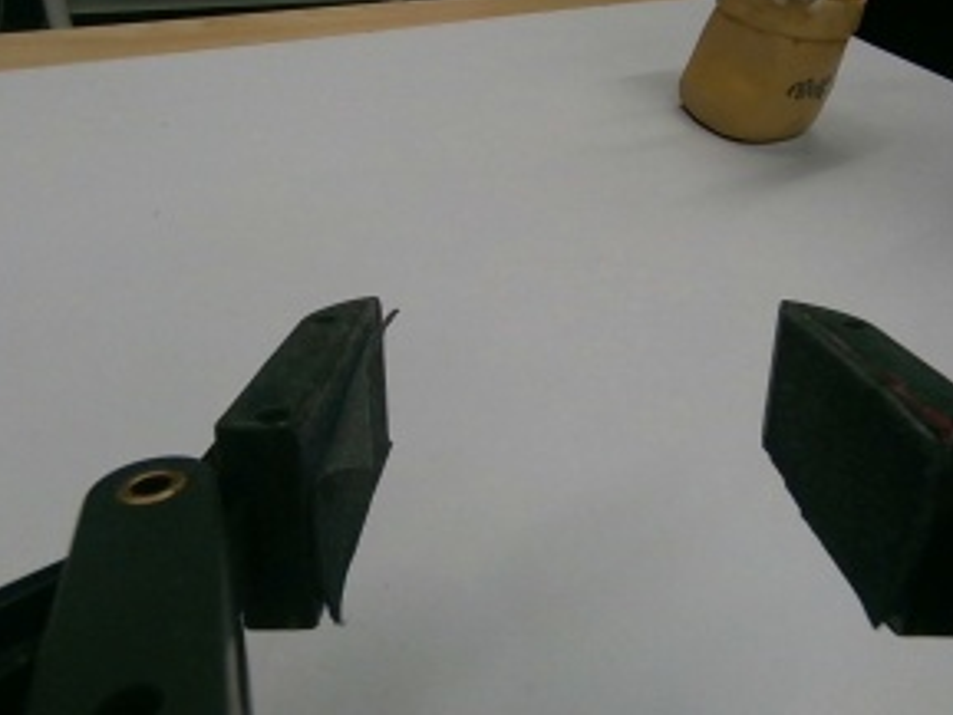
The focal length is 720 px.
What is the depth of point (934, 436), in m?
0.069
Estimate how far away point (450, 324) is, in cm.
25.4
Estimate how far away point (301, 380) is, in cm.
7.8
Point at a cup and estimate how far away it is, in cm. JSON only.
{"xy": [773, 44], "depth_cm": 36.4}
